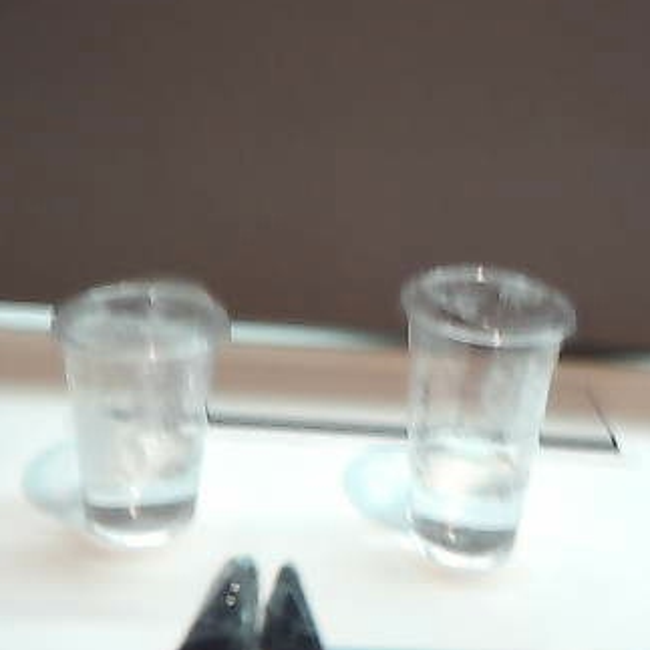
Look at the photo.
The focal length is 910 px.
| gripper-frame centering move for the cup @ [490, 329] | Right 0.077 m, down 0.195 m |
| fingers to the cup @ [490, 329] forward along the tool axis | 0.327 m |
